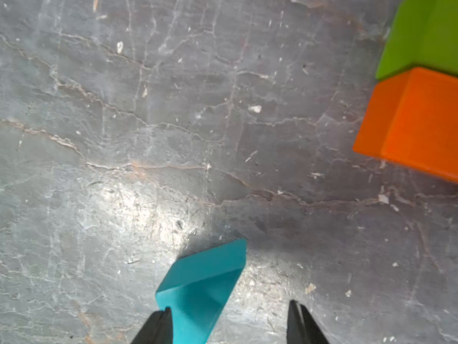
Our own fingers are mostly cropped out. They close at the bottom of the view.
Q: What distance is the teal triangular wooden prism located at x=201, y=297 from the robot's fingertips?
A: roughly 0.8in
